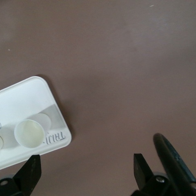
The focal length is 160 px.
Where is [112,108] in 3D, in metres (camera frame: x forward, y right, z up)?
(0.443, 0.042, -0.030)

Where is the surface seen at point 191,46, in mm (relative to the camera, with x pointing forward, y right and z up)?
(400, 238, 132)

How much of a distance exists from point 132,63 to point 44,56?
0.234 metres

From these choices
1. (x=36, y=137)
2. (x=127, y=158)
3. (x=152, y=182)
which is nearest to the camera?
(x=152, y=182)

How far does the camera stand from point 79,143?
18.53 inches

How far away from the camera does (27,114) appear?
1.490 ft

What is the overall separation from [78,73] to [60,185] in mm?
366

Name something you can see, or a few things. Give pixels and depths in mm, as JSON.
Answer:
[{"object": "tray", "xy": [19, 98], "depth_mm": 443}]

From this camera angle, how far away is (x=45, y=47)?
41.4 cm

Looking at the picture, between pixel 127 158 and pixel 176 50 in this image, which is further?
pixel 127 158

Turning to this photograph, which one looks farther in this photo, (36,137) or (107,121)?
(107,121)

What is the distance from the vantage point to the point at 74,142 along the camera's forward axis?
47.0 cm

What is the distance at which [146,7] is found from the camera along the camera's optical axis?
385 millimetres

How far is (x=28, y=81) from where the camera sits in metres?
0.429

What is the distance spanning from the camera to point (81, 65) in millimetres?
421

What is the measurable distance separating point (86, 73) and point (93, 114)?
0.388ft

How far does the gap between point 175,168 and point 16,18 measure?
1.530 feet

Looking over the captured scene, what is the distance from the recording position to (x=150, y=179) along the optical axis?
0.106 metres
